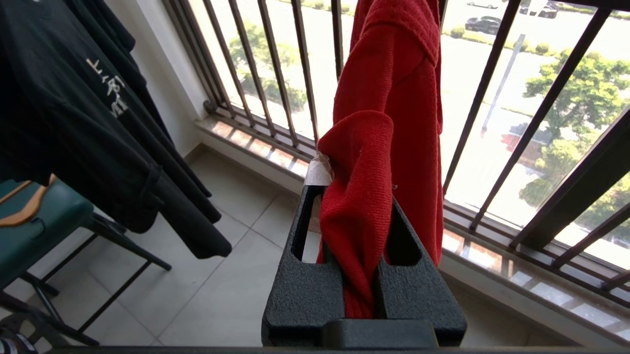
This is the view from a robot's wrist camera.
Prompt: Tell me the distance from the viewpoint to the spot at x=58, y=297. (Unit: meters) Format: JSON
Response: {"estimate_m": 1.48}

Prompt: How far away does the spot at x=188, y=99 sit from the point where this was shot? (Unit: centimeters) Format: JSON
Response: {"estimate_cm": 154}

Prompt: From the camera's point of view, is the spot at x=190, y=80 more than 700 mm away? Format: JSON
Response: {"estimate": true}

